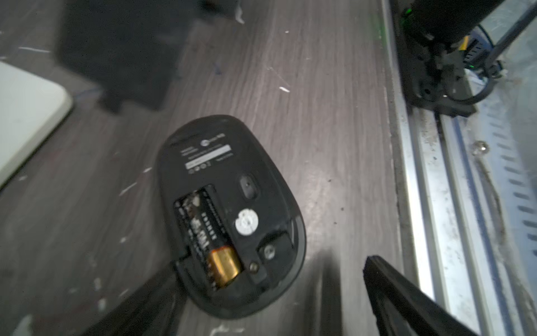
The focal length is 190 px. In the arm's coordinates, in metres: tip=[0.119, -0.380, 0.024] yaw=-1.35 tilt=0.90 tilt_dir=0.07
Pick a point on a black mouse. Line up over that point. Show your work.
Black mouse: pixel (227, 174)
Going straight down, the gripper lands at: (273, 267)
Gap right in the image ≈ -0.027 m
Gap up in the image ≈ 0.040 m
Image right, in the arm's axes = (cos(yaw), sin(yaw)) = (cos(-1.35), sin(-1.35)) = (0.219, -0.976)
Image up, in the arm's axes = (-sin(yaw), cos(yaw)) = (0.976, 0.219)
Move = gap right × image right + gap up × image up = -0.027 × (0.219, -0.976) + 0.040 × (0.976, 0.219) = (0.033, 0.035) m
Target = tip + move = (0.119, -0.380) + (0.033, 0.035) = (0.152, -0.345) m
Length of the move = √(0.033² + 0.035²) = 0.048 m
Lined up before the move (within 0.02 m)? 0.048 ≥ 0.02, so no
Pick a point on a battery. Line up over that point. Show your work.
Battery: pixel (209, 233)
Going straight down, the gripper lands at: (273, 267)
Gap right in the image ≈ -0.033 m
Gap up in the image ≈ 0.014 m
Image right, in the arm's axes = (cos(yaw), sin(yaw)) = (cos(-1.35), sin(-1.35)) = (0.219, -0.976)
Image up, in the arm's axes = (-sin(yaw), cos(yaw)) = (0.976, 0.219)
Move = gap right × image right + gap up × image up = -0.033 × (0.219, -0.976) + 0.014 × (0.976, 0.219) = (0.006, 0.035) m
Target = tip + move = (0.119, -0.380) + (0.006, 0.035) = (0.125, -0.345) m
Length of the move = √(0.006² + 0.035²) = 0.036 m
Lined up before the move (within 0.02 m)? 0.036 ≥ 0.02, so no
